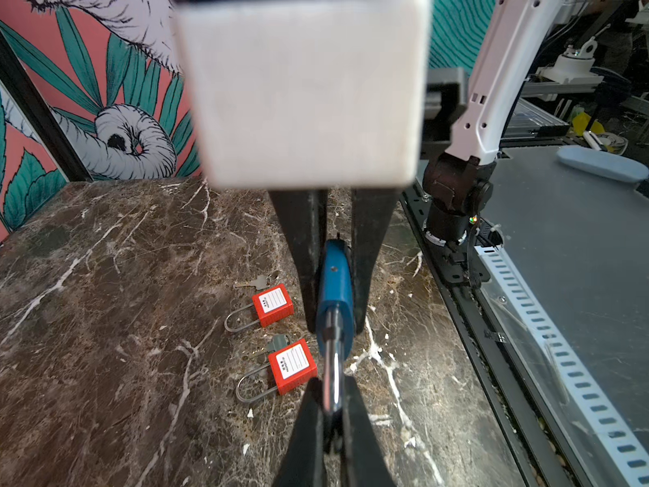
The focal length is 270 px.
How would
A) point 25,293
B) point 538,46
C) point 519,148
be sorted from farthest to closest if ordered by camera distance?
point 519,148 → point 25,293 → point 538,46

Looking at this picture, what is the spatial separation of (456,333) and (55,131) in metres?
0.86

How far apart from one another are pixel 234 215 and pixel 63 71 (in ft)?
1.42

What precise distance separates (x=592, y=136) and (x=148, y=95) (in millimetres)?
1110

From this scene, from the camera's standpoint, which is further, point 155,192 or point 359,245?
point 155,192

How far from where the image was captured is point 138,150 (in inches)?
25.65

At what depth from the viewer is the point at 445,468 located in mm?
258

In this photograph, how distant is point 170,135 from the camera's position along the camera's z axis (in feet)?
2.08

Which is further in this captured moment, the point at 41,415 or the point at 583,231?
the point at 583,231

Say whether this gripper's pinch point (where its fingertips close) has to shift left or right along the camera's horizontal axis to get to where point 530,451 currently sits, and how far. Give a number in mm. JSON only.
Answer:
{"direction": "right", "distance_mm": 199}

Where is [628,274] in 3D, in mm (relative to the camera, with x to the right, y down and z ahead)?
(464, 44, 404)

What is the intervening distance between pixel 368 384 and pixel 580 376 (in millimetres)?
242

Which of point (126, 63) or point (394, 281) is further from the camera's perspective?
point (126, 63)

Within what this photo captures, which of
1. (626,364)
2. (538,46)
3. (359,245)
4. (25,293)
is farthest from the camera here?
(25,293)

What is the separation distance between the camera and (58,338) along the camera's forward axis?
359 millimetres

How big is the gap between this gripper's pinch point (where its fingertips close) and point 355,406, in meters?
0.02

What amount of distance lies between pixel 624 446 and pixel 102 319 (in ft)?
1.98

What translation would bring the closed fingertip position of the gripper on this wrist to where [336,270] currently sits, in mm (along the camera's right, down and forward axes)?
(3, -38, 18)

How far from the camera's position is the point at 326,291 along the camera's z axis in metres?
0.10

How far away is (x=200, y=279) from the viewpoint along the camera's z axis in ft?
1.38

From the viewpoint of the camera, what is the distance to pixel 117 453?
27.5 cm

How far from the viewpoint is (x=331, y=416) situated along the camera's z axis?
0.248 feet

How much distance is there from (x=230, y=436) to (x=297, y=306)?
0.15 meters

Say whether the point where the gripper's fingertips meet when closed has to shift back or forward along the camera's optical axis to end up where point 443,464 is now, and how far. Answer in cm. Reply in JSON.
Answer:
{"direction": "forward", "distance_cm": 16.5}

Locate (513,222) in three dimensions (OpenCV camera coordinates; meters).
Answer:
(0.349, -0.037, 0.492)

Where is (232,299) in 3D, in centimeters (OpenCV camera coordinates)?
(-13.0, 7.3, 39.4)

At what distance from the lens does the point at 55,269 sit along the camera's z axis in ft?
1.44
